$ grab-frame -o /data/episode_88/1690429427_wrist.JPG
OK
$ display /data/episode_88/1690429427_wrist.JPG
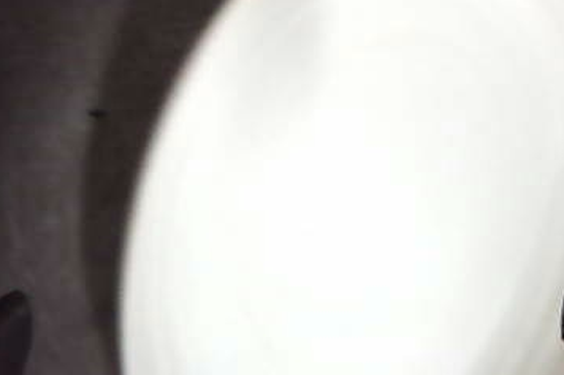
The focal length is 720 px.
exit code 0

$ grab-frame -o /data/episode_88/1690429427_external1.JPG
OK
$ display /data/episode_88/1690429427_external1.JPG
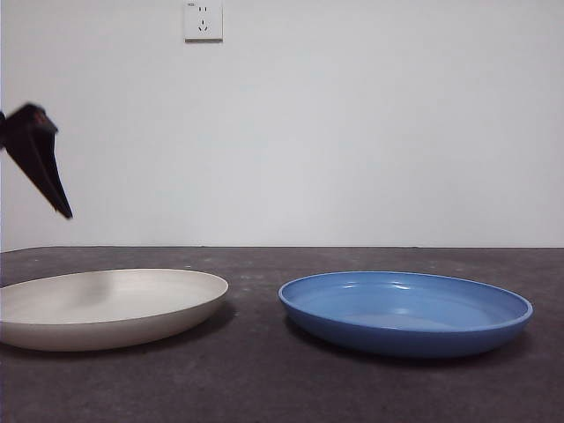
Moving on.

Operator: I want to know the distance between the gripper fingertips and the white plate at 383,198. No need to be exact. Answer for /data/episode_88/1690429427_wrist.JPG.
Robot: 0.10 meters from the fingertips.
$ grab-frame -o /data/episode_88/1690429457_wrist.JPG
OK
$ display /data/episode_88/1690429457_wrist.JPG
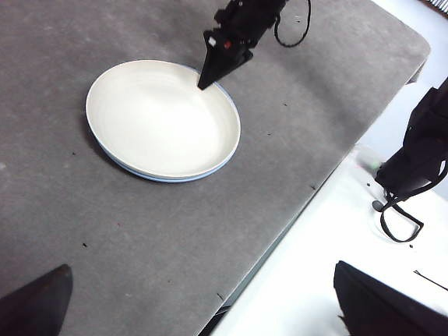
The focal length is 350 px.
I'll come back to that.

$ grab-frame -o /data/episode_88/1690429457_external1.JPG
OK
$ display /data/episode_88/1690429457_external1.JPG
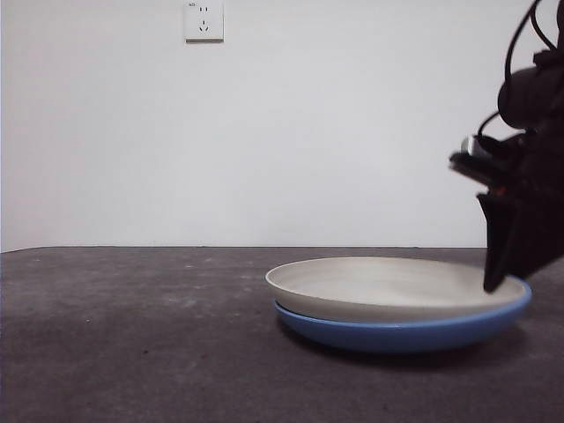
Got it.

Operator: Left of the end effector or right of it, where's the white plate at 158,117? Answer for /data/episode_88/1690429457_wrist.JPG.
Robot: Left, I think.
